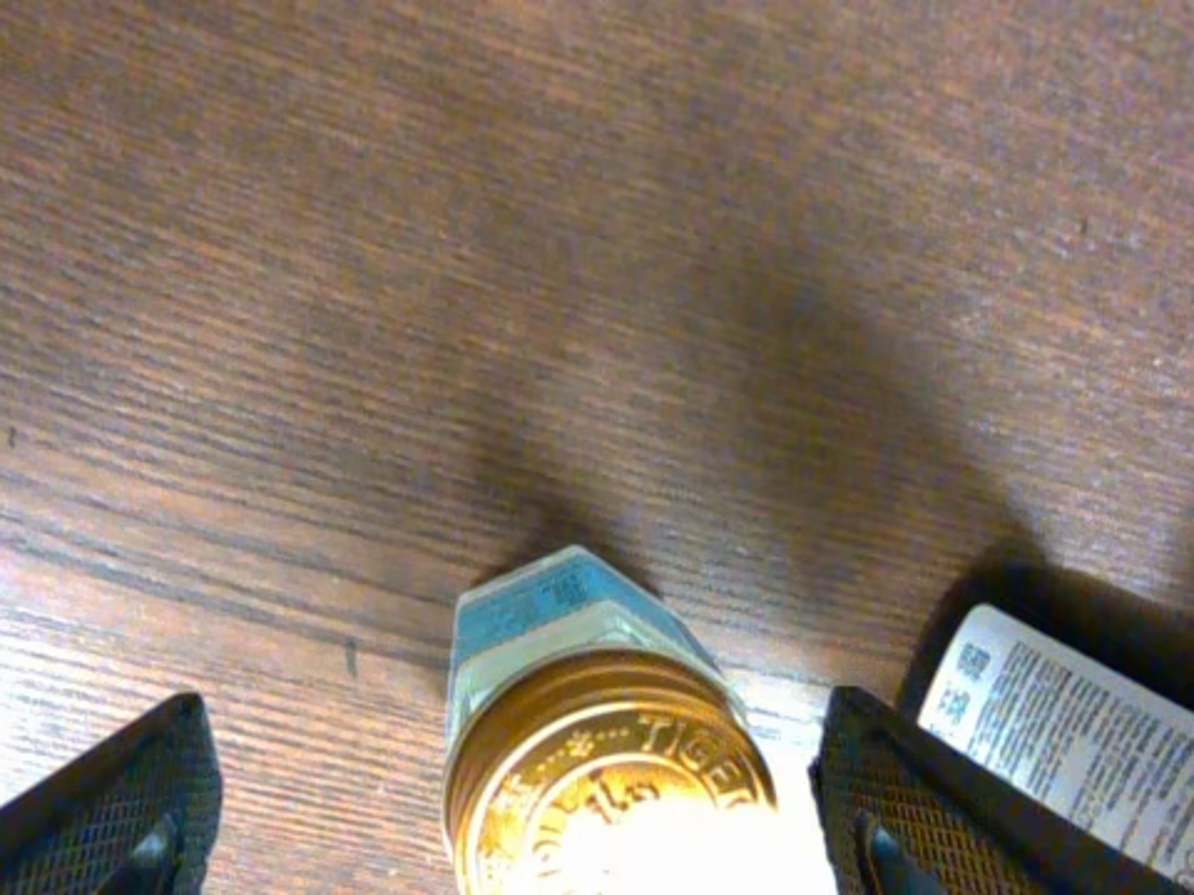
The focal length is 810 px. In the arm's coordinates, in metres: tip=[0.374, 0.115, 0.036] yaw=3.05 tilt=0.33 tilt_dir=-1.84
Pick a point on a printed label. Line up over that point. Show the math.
Printed label: at (1128, 761)
Going straight down, the gripper lands at: (516, 735)
Error right in the image ≈ 0.079 m
Error up in the image ≈ -0.007 m
Image right, in the arm's axes = (cos(yaw), sin(yaw)) = (cos(3.05), sin(3.05)) = (-0.996, 0.091)
Image up, in the arm's axes = (-sin(yaw), cos(yaw)) = (-0.091, -0.996)
Move = error right × image right + error up × image up = 0.079 × (-0.996, 0.091) + (-0.007) × (-0.091, -0.996) = (-0.078, 0.014) m
Target = tip + move = (0.374, 0.115) + (-0.078, 0.014) = (0.296, 0.129) m
Length of the move = √((-0.078)² + 0.014²) = 0.079 m
Already lined up (within 0.02 m)? 0.079 ≥ 0.02, so no
